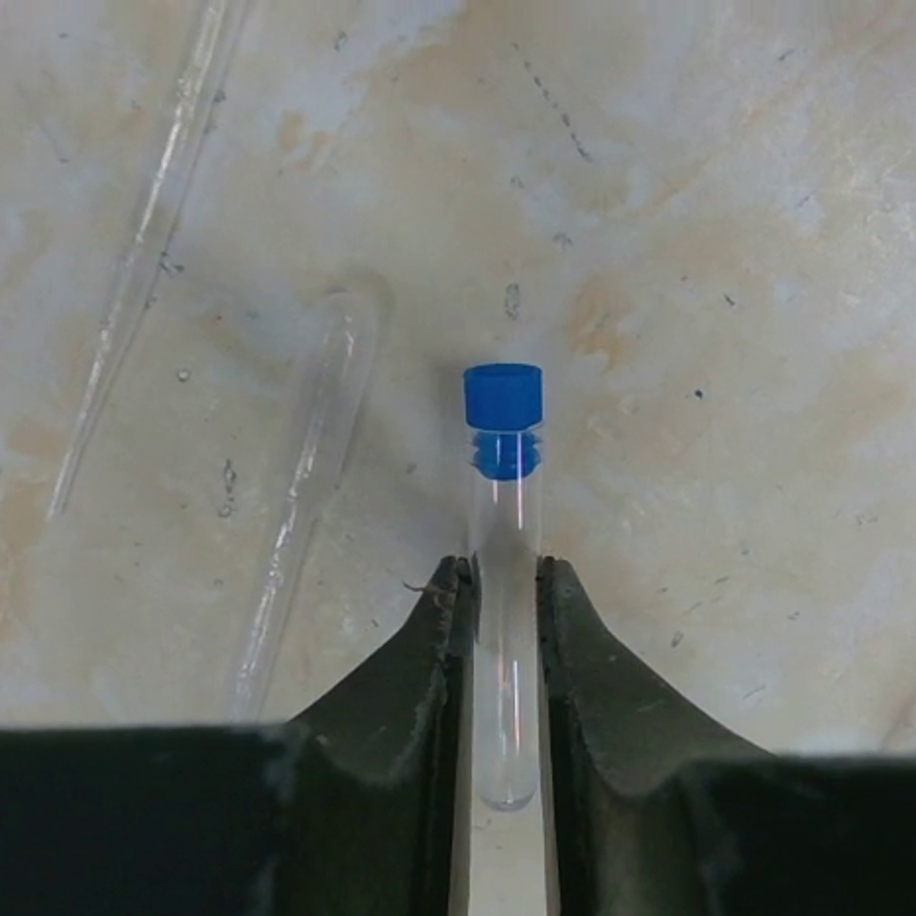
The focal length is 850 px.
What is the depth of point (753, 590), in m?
0.161
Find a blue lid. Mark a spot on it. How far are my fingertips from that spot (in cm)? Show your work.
Where the fingertips would meet: at (509, 582), depth ≈ 14.9 cm
Blue lid: at (504, 384), depth ≈ 13.4 cm
Forward = object depth - fingertip depth = 13.4 - 14.9 = -1.5 cm
Right of the fingertips ≈ -0.1 cm
Down from the fingertips ≈ -3.3 cm
Total distance = √(forward² + right² + down²) = √((-1.5)² + (-0.1)² + (-3.3)²) = 3.6 cm
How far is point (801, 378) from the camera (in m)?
0.149
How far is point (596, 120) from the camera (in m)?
0.137
